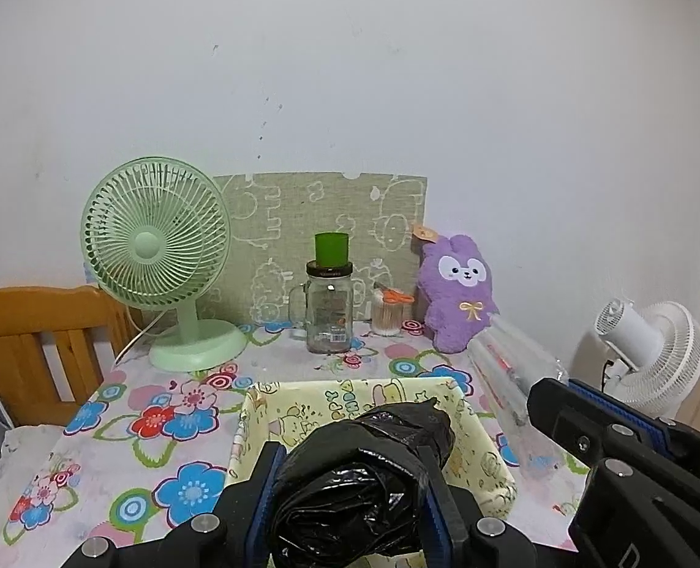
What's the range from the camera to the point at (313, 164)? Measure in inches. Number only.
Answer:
25.7
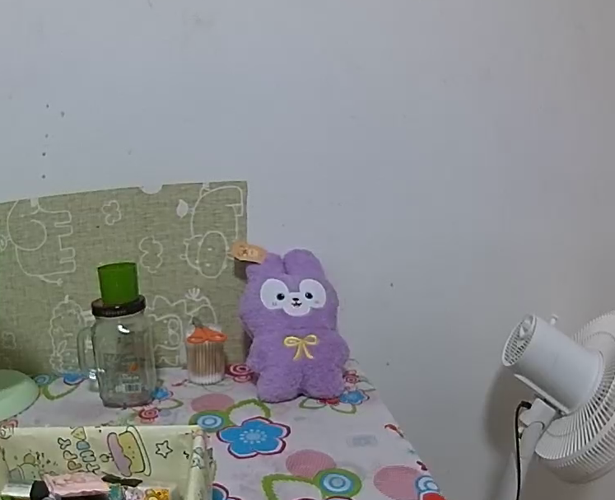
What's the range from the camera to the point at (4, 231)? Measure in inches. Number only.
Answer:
26.9
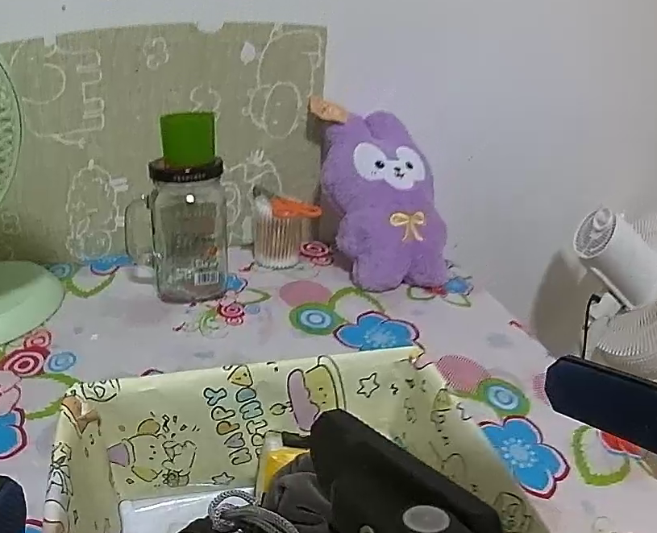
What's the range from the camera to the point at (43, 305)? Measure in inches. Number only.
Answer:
17.6
